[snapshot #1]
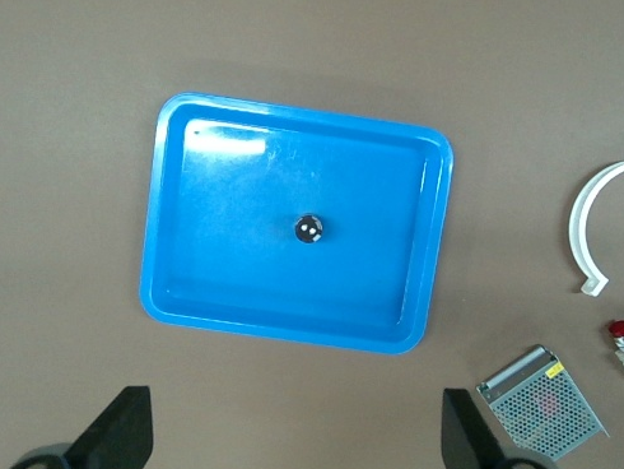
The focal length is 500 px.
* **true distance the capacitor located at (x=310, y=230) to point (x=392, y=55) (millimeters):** 227
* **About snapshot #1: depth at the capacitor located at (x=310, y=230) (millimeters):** 541
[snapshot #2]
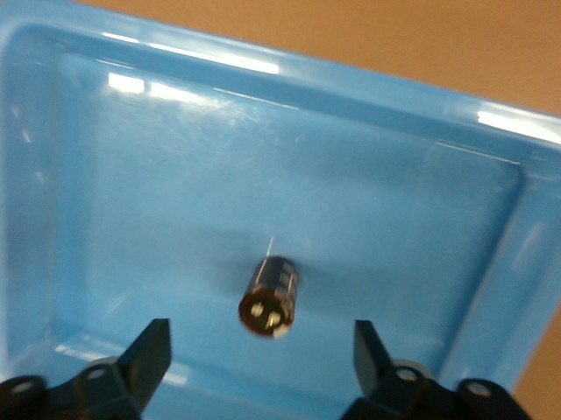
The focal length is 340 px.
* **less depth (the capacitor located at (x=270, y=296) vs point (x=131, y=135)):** capacitor located at (x=270, y=296)
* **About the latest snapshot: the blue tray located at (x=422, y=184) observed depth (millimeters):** 198
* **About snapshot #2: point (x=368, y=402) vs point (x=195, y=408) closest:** point (x=368, y=402)
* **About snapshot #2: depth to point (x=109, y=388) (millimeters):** 101
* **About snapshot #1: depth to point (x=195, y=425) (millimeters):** 624
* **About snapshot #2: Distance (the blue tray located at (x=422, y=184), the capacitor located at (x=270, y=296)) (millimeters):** 109
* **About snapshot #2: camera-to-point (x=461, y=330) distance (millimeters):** 221
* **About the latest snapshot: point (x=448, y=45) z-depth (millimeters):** 179
